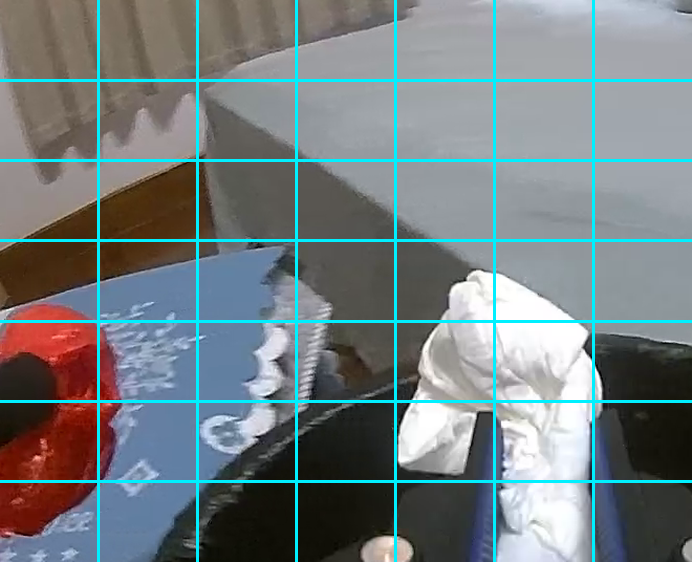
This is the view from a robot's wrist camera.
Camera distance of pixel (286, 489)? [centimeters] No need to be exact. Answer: 32 centimeters
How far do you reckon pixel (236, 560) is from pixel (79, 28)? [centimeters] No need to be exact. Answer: 211 centimeters
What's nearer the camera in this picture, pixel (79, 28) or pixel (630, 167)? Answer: Pixel (630, 167)
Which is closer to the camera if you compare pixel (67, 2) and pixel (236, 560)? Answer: Pixel (236, 560)
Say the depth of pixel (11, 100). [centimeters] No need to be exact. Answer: 200 centimeters
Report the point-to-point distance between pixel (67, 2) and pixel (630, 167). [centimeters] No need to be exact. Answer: 198 centimeters
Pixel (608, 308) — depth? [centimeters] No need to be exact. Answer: 46 centimeters
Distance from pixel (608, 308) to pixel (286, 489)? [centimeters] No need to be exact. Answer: 29 centimeters
